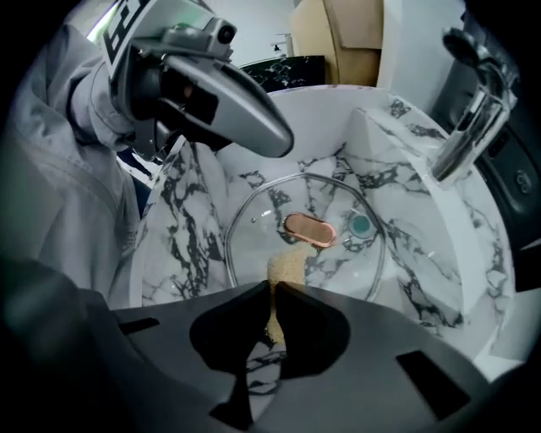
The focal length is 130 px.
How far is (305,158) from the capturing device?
0.31 m

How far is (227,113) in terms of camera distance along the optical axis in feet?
0.20

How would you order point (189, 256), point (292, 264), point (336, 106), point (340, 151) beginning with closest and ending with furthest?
point (292, 264) < point (189, 256) < point (336, 106) < point (340, 151)

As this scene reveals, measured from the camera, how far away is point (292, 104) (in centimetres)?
18.6

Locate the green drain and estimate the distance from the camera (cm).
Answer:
(362, 225), 22.3 cm

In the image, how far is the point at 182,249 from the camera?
13.6 cm

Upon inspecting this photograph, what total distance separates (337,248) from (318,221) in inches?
3.49

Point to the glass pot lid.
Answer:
[339, 257]

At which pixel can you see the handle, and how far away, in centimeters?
(310, 228), 16.5 centimeters

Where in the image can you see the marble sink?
(440, 296)

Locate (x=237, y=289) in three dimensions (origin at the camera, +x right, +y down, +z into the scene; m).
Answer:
(-0.026, 0.051, 0.083)

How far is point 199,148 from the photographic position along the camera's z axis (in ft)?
0.68

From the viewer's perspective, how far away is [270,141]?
81 mm

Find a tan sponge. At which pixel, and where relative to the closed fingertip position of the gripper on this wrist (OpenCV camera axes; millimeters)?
(283,270), offset (16, -3, 12)

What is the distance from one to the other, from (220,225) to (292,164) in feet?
0.76

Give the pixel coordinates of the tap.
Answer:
(465, 139)

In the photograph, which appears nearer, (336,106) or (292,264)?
(292,264)

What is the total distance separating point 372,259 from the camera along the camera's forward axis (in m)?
0.19

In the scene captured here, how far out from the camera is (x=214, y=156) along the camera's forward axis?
10.21 inches

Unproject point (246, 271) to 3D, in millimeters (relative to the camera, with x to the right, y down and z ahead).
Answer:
(-51, 97, 225)

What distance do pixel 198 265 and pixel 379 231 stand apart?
321 mm

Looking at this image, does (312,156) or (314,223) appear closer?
(314,223)

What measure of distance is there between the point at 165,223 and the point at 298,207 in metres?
0.23
